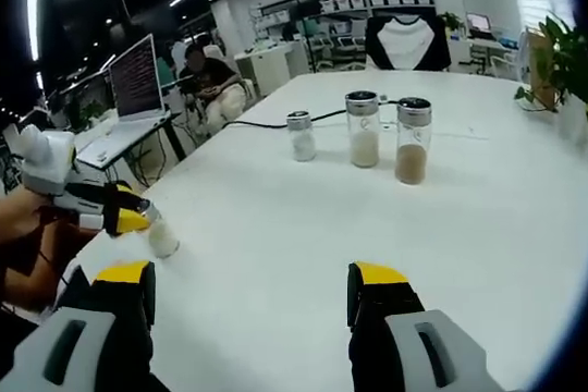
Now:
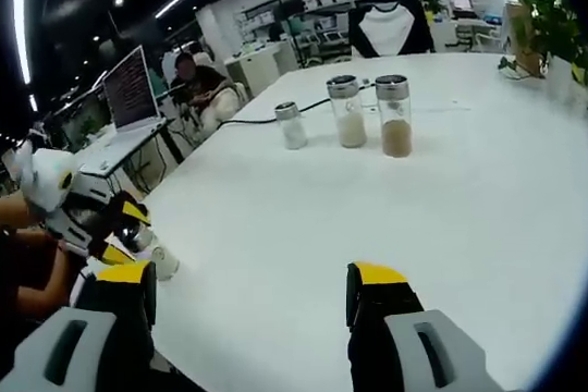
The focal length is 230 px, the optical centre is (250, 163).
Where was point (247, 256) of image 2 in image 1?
[245, 274]
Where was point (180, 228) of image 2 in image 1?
[176, 233]
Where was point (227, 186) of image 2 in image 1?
[228, 193]
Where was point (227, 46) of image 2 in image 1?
[239, 41]
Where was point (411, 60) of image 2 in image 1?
[426, 77]
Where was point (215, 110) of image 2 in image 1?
[220, 105]
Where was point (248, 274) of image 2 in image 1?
[245, 295]
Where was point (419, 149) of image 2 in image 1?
[432, 176]
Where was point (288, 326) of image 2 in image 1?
[281, 353]
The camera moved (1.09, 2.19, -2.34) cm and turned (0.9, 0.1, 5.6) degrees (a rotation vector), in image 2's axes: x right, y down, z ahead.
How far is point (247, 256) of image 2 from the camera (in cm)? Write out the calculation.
Same point in image 1: (245, 274)
Lens distortion: too large to triangulate
Depth by eye ≈ 28.7 cm
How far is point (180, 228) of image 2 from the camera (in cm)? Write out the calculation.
Same point in image 1: (176, 233)
Lens distortion: too large to triangulate
Depth by eye ≈ 39.4 cm
